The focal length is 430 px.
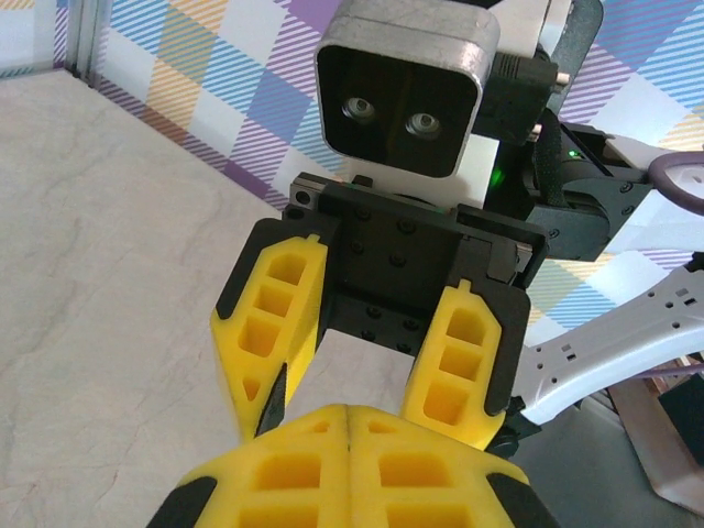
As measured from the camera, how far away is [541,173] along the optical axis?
8.53 inches

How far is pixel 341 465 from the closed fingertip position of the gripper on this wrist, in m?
0.03

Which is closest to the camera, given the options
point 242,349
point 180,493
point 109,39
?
point 180,493

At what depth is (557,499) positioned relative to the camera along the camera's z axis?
0.56 meters

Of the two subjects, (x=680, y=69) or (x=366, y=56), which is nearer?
(x=366, y=56)

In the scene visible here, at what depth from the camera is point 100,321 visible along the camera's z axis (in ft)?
1.42

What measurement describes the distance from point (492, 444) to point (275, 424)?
358 mm

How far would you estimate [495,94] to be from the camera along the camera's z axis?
113 millimetres

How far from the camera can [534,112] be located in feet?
0.38

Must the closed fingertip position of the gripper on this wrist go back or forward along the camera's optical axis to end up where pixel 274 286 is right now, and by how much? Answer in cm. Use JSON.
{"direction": "forward", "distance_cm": 3.9}

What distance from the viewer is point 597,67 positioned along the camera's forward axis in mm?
543

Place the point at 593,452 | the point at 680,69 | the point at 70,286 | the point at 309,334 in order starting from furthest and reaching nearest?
the point at 593,452
the point at 680,69
the point at 70,286
the point at 309,334

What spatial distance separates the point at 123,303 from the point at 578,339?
46.2 cm

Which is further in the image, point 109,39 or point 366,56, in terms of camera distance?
point 109,39

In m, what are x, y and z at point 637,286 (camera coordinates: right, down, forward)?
(0.457, 0.033, 0.670)

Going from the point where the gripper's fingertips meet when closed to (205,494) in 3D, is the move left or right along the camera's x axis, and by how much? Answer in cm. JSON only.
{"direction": "left", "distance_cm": 2.0}

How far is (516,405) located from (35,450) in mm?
414

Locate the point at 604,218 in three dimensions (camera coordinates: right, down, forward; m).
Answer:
(0.136, -0.025, 0.225)

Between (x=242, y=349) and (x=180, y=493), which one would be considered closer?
(x=180, y=493)

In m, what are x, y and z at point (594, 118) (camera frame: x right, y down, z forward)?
(0.333, -0.197, 0.573)

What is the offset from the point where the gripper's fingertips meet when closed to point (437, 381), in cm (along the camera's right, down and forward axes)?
(2.4, -0.4, 2.5)

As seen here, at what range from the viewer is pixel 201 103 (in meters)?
0.73

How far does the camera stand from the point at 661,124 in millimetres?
556

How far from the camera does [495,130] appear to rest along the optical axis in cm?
12.2

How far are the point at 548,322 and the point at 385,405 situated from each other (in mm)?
379

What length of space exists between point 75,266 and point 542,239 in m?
0.47

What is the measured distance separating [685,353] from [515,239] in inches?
12.66
